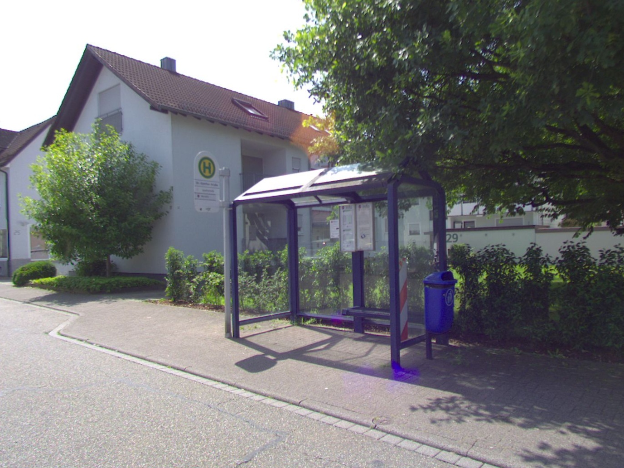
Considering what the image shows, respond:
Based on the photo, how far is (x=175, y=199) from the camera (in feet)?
55.2

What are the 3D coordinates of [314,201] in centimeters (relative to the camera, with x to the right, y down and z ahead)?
(5, -55, 788)

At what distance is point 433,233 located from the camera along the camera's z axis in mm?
6292

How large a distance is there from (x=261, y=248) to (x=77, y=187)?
7.97 metres

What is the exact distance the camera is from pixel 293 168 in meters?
22.4

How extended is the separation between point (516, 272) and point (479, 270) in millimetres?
514

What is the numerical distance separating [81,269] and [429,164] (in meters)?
17.0

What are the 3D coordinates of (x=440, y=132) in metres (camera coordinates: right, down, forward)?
(1.51, -1.15, 5.35)

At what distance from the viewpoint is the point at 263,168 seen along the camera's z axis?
22.7 m

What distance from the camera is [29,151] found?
28.1 meters

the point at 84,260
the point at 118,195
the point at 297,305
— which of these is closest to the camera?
the point at 297,305

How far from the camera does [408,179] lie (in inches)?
222

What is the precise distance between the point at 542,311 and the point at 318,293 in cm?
387

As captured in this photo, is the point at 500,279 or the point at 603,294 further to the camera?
the point at 500,279

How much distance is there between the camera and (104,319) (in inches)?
380

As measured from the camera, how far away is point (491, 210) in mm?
18248

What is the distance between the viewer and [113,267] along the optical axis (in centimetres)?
1917

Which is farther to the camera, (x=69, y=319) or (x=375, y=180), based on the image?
(x=69, y=319)

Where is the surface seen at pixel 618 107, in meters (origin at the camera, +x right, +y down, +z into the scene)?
(2.85, -1.14, 4.27)

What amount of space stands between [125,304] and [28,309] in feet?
8.93

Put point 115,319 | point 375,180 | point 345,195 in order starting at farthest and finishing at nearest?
point 115,319 → point 345,195 → point 375,180

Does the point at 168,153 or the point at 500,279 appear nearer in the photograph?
the point at 500,279

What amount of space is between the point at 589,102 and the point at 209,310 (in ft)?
27.7
